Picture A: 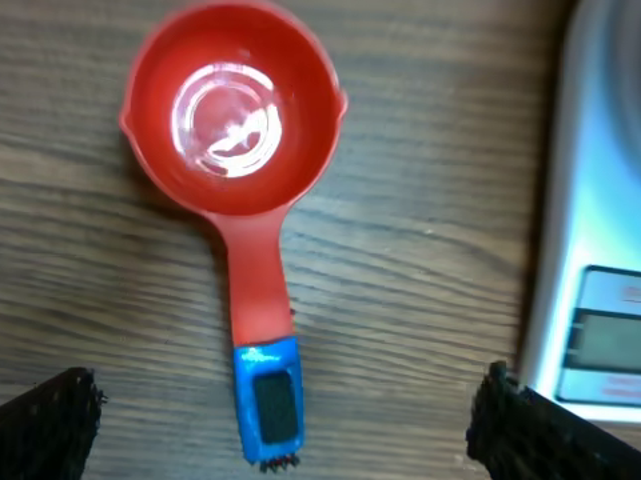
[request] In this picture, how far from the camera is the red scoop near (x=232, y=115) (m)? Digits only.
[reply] 0.144
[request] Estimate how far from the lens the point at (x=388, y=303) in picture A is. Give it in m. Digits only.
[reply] 0.173
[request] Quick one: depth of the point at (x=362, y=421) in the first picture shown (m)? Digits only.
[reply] 0.170
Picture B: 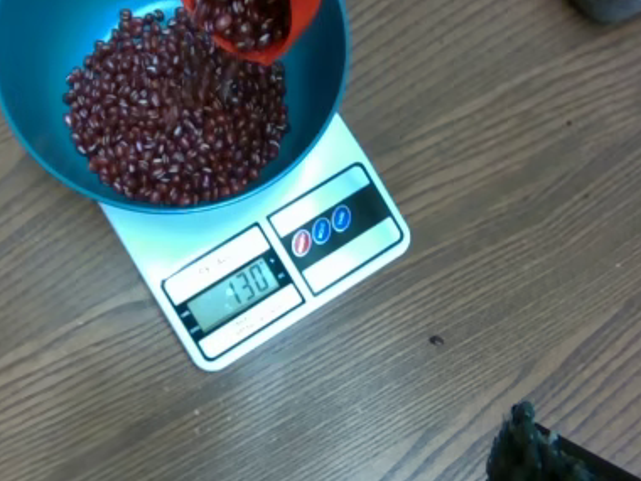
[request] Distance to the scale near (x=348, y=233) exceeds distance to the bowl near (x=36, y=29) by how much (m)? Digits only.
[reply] 0.075
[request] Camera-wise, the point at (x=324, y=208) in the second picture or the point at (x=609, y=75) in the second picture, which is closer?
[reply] point at (x=324, y=208) in the second picture
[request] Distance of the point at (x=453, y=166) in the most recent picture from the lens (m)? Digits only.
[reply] 0.377
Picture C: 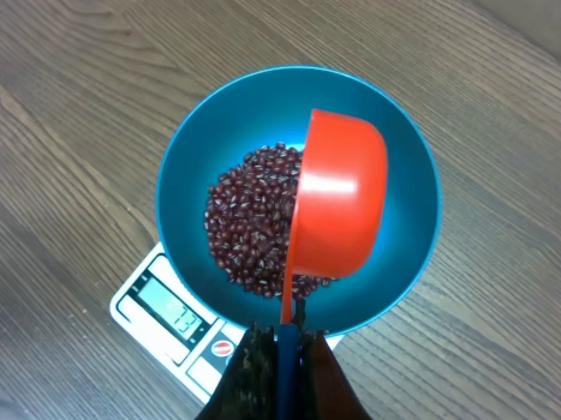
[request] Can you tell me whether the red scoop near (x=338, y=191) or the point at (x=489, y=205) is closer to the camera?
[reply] red scoop near (x=338, y=191)
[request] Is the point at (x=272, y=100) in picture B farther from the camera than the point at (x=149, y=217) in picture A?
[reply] Yes.
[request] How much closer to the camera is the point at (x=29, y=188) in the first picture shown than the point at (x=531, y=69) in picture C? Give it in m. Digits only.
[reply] 0.221
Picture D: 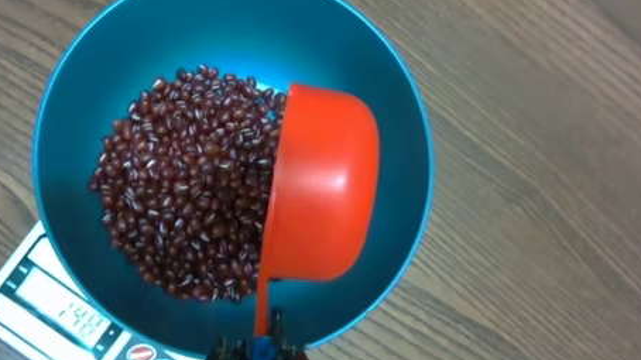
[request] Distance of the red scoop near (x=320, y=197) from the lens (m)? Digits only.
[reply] 0.126
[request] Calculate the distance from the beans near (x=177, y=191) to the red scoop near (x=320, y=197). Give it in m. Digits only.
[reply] 0.115
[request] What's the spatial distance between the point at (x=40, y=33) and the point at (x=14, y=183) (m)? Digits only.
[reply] 0.094
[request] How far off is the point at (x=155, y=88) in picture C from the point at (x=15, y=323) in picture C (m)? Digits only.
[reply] 0.228
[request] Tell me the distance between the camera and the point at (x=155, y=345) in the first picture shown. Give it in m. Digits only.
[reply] 0.150
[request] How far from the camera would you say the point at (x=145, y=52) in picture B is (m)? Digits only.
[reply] 0.296
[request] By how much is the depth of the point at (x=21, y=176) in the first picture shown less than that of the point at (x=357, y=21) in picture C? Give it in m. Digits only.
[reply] 0.238
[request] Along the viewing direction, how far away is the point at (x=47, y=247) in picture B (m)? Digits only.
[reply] 0.316
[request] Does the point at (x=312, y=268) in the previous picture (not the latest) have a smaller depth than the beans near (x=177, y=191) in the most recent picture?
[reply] Yes.
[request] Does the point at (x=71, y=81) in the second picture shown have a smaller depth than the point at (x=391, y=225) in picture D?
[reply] No.
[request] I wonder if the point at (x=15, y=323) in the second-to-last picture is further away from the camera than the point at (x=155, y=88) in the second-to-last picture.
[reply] No.
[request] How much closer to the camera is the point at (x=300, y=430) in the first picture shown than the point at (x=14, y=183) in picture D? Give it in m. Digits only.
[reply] 0.103
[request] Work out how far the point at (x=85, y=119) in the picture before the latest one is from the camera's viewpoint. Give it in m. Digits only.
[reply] 0.356
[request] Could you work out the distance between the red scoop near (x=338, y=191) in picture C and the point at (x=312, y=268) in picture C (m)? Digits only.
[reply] 0.029
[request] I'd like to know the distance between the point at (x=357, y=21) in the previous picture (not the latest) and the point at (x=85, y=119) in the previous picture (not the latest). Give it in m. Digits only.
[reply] 0.272
